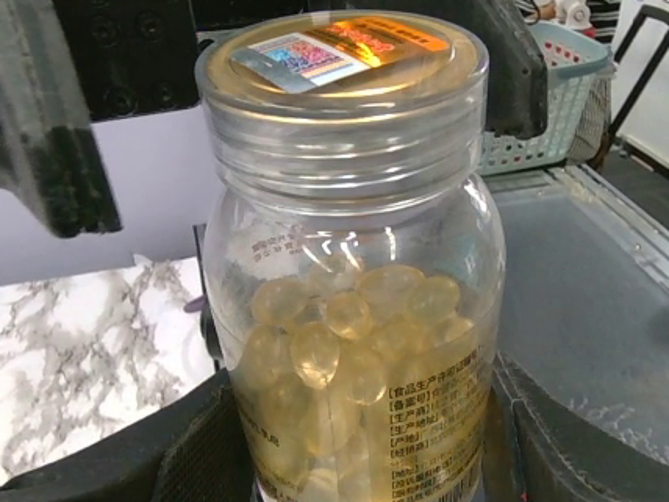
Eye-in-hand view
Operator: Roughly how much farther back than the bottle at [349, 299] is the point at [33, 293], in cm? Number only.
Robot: 60.7
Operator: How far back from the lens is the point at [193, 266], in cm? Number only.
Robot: 72.9
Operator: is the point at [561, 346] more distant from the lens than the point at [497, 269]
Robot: yes
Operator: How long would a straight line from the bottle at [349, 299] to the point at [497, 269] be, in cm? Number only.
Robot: 2.7
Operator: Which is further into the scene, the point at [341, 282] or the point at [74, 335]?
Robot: point at [74, 335]
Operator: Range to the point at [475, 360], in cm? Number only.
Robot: 9.9
